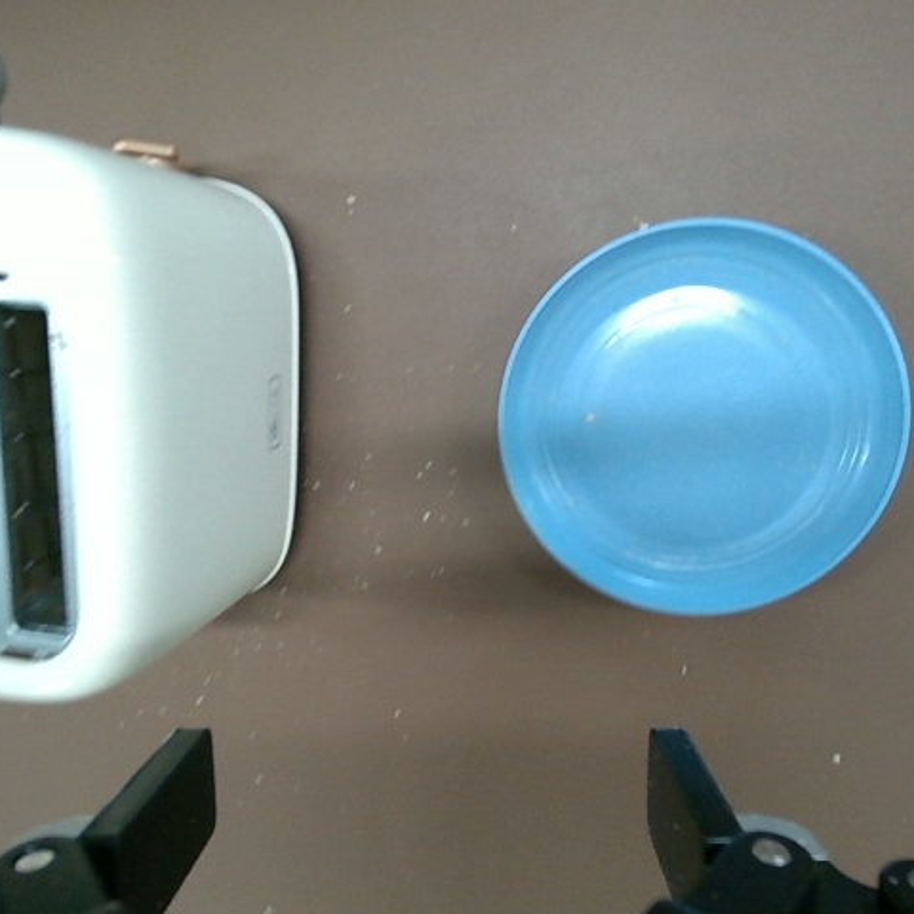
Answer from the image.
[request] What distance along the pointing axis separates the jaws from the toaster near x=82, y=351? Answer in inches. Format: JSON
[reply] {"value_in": 4.1}
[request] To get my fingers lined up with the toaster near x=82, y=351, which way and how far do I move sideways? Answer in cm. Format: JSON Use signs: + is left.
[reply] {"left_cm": 13.2}
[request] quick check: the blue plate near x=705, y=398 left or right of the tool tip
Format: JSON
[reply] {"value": "right"}
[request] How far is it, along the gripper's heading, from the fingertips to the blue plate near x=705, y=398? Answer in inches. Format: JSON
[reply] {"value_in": 8.9}
